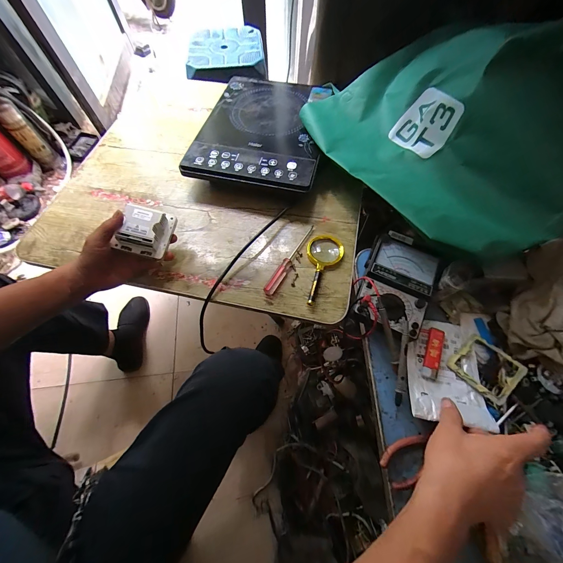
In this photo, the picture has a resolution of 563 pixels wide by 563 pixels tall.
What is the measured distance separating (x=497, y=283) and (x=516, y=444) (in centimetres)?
26.0

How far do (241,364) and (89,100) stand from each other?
149.8 centimetres

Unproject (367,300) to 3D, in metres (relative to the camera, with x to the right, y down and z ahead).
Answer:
(0.136, 0.030, 0.409)

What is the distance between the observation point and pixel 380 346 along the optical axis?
1.423 feet

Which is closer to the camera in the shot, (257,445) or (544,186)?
(544,186)

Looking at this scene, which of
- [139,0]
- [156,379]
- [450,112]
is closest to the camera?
[450,112]

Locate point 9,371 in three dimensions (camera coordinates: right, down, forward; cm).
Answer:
(-43.3, 14.3, 41.3)

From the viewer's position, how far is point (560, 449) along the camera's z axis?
350mm

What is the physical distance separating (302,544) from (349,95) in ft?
3.57

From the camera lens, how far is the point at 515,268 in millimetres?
427

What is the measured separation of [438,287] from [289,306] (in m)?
0.26

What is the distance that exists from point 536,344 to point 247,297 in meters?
0.46

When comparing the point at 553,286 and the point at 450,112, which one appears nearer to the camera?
the point at 553,286

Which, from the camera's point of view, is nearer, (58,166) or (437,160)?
(437,160)

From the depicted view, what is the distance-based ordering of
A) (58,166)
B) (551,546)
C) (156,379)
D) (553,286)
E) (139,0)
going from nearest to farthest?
(551,546)
(553,286)
(156,379)
(58,166)
(139,0)

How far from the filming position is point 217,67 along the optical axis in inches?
33.13

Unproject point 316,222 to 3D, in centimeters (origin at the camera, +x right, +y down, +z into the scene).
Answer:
(7.4, -12.4, 54.3)

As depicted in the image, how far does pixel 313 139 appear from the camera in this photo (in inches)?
21.35

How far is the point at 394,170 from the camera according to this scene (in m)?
0.50

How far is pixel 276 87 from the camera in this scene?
26.10 inches

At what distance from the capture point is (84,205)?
22.65 inches

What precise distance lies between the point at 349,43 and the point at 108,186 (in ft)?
2.99

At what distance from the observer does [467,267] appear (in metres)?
0.41
